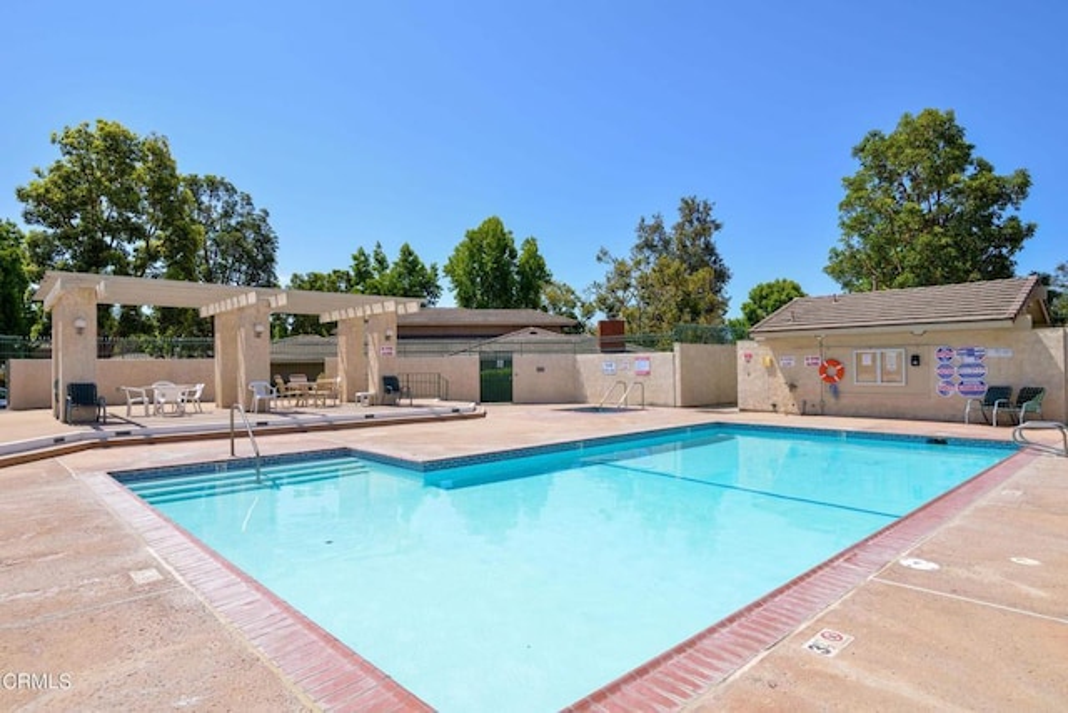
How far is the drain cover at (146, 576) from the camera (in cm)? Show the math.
Opposite edges: (131, 579), (160, 573)
Actual size: about 21.0 cm
Apparent size = sqrt((160 - 131)^2 + (579 - 573)^2) = 30 px
Focal length: about 590 px
Distance = focal length * actual size / apparent size = 590 * 21.0 / 30 = 413.0 cm
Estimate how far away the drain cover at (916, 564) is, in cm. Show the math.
Opposite edges: (898, 561), (940, 567)
Actual size: about 30.6 cm
Apparent size = sqrt((940 - 898)^2 + (567 - 561)^2) = 42 px
Distance = focal length * actual size / apparent size = 590 * 30.6 / 42 = 429.9 cm
